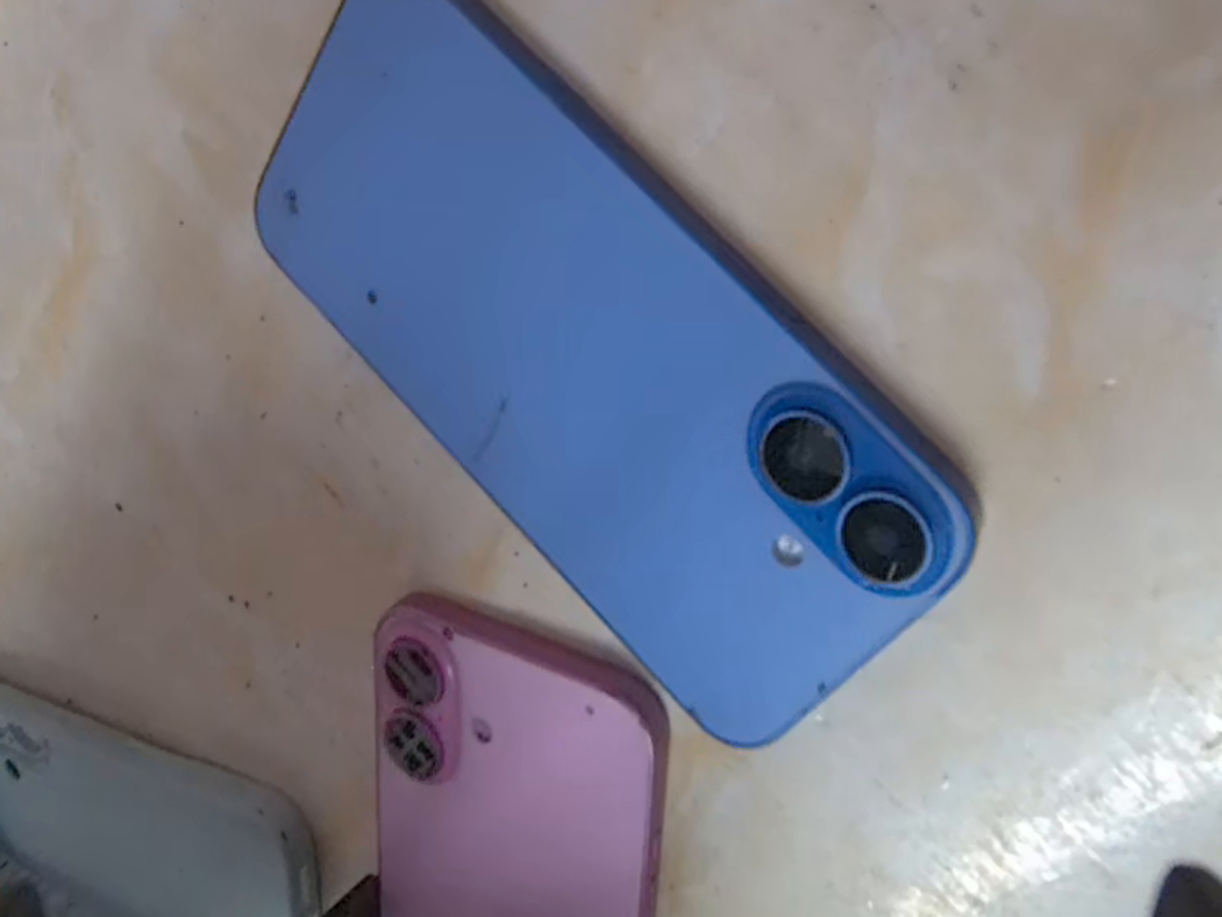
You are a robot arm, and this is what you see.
**Question:** Tell me whether the blue phone near (747, 507) needs to go down or up in the image to reach the pink-cased phone near (517, 727).
**Answer:** down

**Question:** Someone wants to drag the pink-cased phone near (517, 727) to the blue phone near (747, 507). Do they drag it right or left in the picture?
**Answer:** right

